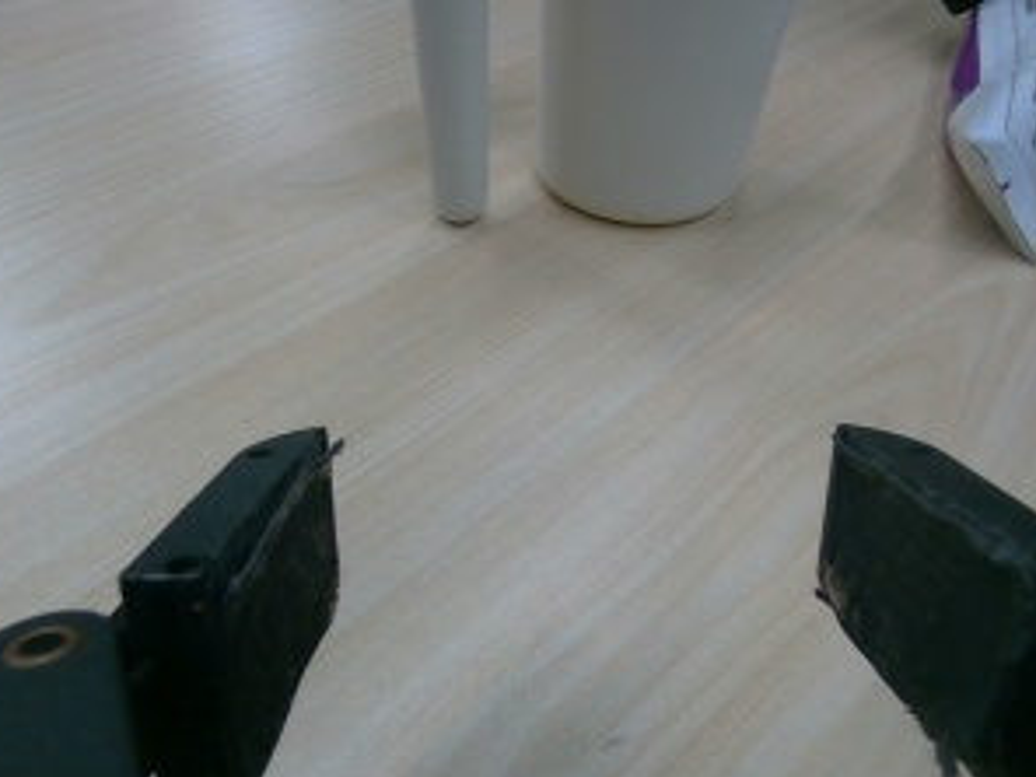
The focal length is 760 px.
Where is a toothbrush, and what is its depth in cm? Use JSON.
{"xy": [453, 106], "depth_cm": 20.9}
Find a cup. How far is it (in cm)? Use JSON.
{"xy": [656, 96], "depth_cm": 21.2}
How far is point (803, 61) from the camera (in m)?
0.345
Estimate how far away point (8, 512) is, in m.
0.163
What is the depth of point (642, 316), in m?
0.216
